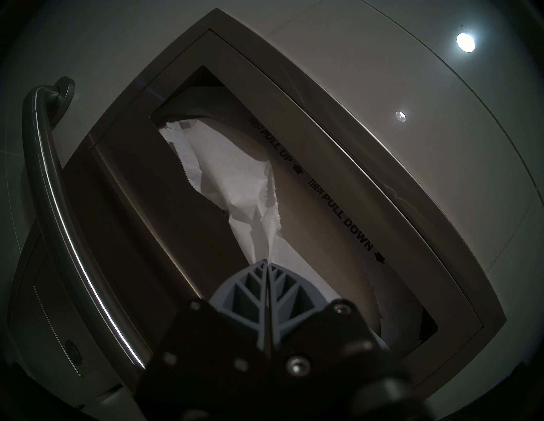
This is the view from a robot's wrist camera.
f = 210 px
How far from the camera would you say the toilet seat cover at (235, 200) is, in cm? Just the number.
13.9
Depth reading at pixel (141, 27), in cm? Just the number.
22.0
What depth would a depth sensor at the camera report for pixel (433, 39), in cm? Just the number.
15.7
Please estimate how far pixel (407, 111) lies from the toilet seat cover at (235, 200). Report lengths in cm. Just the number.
16.4
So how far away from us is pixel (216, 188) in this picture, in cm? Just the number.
15.3
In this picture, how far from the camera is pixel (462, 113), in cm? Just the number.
15.0
